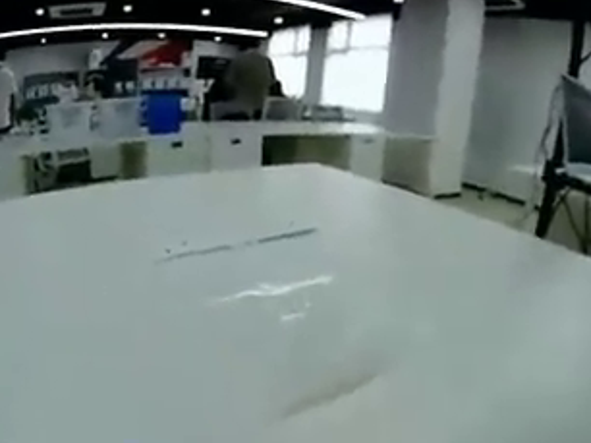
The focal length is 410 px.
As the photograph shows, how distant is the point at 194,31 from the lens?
6.053 m

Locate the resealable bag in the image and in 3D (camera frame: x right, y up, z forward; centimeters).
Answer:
(317, 378), at (1.7, -13.8, 34.4)

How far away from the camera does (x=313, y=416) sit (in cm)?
29.6

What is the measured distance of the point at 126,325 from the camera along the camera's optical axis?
410mm

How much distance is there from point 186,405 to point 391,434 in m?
0.166

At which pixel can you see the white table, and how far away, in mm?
(26, 364), 324 mm

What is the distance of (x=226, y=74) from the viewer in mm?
4211

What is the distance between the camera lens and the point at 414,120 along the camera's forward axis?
183.79 inches

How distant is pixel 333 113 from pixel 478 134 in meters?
1.886

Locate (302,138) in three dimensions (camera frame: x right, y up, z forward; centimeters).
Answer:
(4.9, 77.2, 376.9)

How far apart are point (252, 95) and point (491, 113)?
9.701 feet

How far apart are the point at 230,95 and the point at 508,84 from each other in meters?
3.320

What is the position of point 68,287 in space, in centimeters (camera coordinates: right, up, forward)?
(-30.8, -7.6, 48.4)

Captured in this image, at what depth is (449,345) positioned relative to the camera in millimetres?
395

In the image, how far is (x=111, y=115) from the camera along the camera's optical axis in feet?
7.687

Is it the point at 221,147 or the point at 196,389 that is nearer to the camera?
the point at 196,389

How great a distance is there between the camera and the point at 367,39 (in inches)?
219.91

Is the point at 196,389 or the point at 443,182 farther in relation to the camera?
the point at 443,182

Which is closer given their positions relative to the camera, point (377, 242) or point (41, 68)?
point (377, 242)
